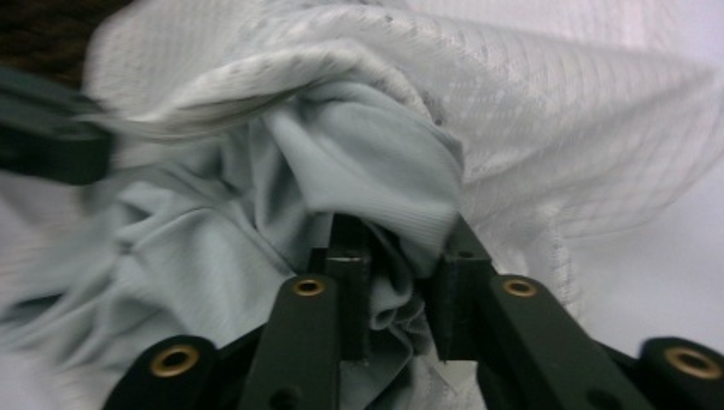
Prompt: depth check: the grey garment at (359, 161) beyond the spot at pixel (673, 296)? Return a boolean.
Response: False

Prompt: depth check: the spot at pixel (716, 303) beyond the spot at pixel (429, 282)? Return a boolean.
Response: True

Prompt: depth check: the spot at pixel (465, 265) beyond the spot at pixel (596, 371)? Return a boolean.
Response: True

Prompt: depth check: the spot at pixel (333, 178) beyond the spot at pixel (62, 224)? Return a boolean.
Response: False

